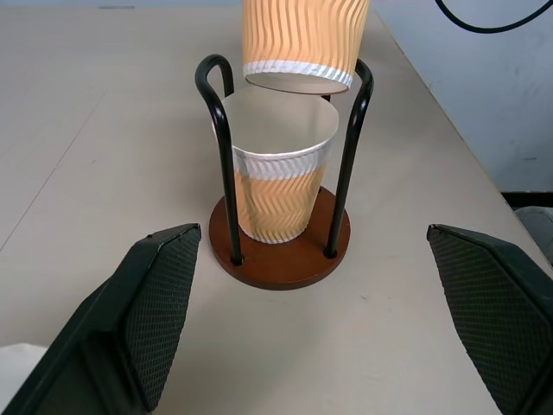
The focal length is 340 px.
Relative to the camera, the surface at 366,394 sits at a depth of 186 mm.
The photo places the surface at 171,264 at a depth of 81 mm.
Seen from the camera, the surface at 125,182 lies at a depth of 295 mm.
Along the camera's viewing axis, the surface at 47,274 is 236 mm out.
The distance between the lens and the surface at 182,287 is 90 mm.
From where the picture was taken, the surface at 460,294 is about 88 mm away.
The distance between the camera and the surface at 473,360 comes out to 82 mm.
